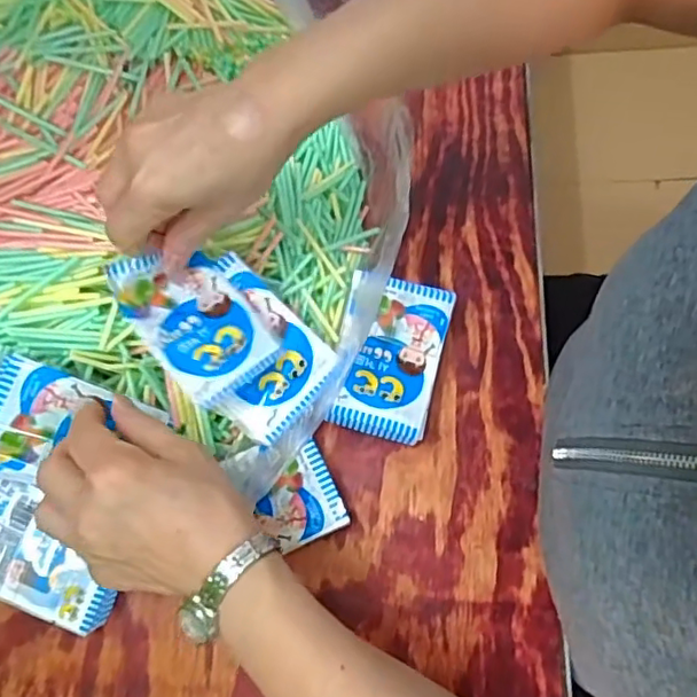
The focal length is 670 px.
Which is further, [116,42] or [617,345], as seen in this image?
[116,42]

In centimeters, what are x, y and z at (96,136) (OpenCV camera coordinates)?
(-17.4, -14.6, 46.0)

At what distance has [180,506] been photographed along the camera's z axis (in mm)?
322

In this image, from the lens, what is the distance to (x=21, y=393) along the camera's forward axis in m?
0.388

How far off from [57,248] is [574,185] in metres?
0.685

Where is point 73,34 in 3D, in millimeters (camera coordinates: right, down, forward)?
(-190, -217, 461)

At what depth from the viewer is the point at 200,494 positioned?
329 mm

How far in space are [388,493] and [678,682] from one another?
0.253 m

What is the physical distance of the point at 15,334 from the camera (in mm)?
413

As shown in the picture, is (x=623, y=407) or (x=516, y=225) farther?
(x=516, y=225)

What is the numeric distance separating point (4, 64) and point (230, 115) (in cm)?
21.0

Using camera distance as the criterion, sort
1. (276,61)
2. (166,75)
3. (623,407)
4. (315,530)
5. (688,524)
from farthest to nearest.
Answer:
(166,75) → (315,530) → (276,61) → (623,407) → (688,524)

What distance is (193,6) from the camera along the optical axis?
19.01 inches

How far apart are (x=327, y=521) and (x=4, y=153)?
1.065 ft

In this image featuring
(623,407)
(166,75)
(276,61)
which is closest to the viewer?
(623,407)

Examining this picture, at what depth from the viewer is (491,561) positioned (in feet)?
1.456

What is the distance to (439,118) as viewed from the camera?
1.711 ft

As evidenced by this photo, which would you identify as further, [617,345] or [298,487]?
[298,487]

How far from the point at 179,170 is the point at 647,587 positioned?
0.933 ft

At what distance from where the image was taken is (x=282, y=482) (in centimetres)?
43.0

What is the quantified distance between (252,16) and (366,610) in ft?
1.408

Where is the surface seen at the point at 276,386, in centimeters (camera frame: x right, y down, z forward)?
(-4.5, 2.4, 42.2)

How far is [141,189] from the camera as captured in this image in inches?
13.91
